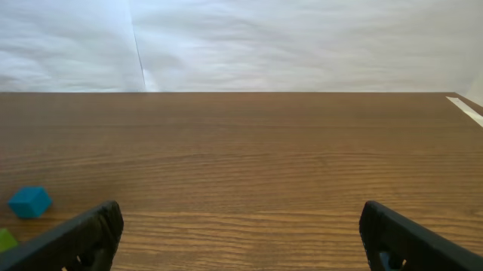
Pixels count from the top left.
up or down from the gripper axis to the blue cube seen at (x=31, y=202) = down
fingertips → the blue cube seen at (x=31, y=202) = 32.2 centimeters
